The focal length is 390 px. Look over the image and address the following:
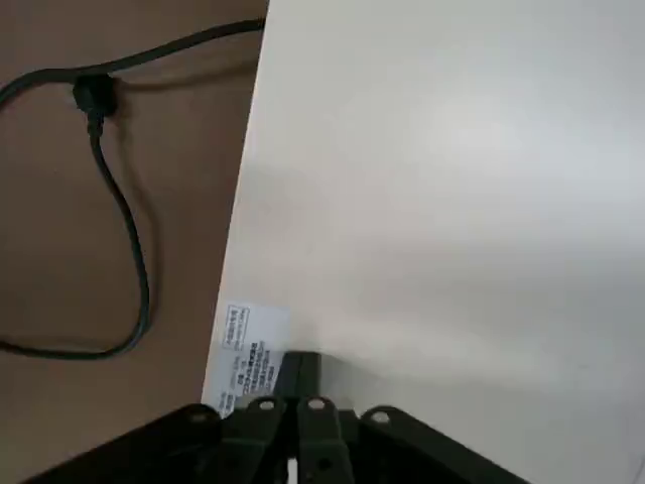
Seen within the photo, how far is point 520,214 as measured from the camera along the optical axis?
13.6 centimetres

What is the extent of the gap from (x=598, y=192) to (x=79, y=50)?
36.9cm

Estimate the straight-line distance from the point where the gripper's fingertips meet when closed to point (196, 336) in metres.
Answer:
0.232

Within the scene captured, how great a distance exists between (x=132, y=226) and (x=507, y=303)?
12.10 inches

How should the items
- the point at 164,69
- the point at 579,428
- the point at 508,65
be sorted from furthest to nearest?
the point at 164,69 > the point at 579,428 > the point at 508,65

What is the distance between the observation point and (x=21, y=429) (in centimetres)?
38.3

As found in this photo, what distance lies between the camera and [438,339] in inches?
5.66

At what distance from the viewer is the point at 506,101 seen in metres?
0.129

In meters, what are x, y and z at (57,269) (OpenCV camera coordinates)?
(-0.241, 0.020, 0.350)

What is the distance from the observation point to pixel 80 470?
8.3cm

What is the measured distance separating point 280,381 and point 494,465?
0.219 ft

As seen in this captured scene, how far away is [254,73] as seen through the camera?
313mm

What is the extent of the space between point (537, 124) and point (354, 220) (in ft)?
0.227

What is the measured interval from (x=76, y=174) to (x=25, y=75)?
3.38 inches

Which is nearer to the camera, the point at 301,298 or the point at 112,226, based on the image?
the point at 301,298

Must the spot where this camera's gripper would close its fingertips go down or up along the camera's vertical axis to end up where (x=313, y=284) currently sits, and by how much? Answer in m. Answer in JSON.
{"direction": "up", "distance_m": 0.037}

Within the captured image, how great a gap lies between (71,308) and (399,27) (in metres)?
0.369

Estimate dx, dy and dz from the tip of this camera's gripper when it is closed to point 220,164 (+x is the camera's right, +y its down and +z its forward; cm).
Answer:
(-7.9, -12.0, 17.2)

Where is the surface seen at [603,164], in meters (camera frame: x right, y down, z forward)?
(0.095, -0.028, 0.132)

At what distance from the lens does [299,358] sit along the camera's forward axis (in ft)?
0.465

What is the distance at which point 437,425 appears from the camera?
149 mm

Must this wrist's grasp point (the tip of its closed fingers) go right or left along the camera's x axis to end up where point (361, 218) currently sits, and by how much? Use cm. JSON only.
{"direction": "right", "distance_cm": 2.1}

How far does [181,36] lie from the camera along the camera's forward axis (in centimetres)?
30.8

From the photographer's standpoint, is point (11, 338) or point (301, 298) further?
point (11, 338)

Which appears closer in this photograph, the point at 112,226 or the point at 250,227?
the point at 250,227

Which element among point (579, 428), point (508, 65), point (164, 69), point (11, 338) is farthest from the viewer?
point (11, 338)

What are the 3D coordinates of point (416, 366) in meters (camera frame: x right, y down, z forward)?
(0.034, 0.044, 0.145)
